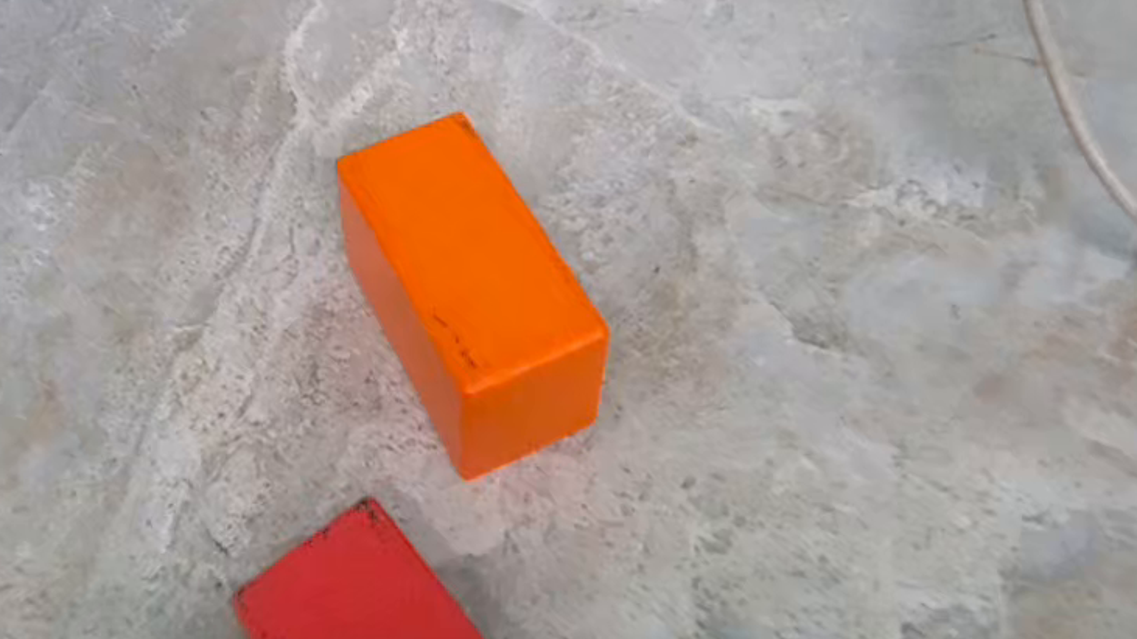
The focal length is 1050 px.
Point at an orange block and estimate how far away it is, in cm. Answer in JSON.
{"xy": [465, 282], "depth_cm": 18.9}
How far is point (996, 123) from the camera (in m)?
0.252
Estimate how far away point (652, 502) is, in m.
0.197
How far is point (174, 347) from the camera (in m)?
0.226
